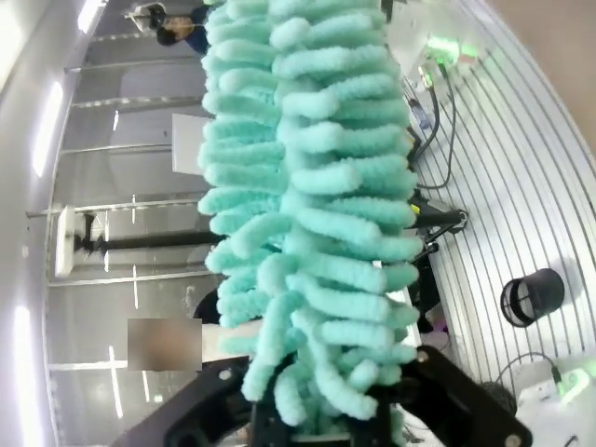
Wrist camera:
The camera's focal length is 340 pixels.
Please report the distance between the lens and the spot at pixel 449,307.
70.3 centimeters, roughly.
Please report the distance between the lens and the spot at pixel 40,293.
194.0 centimeters, roughly.
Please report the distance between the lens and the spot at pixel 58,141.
240.3 centimeters, roughly.
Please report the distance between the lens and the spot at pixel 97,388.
185.5 centimeters, roughly.
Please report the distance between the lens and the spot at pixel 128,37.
299.8 centimeters, roughly.
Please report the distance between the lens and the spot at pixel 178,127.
92.0 centimeters, roughly.
